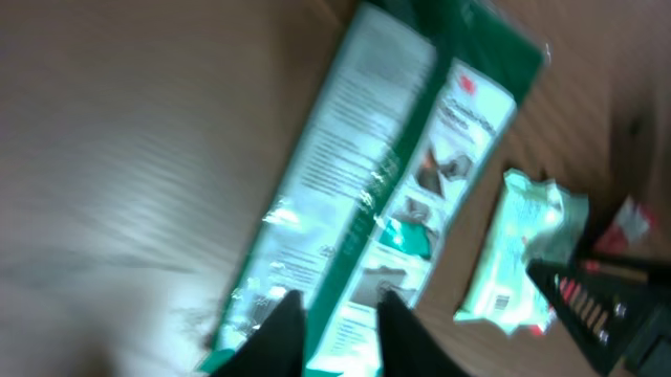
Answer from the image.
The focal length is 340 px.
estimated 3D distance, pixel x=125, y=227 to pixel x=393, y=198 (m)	0.17
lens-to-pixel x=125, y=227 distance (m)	0.20
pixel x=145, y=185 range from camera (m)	0.20
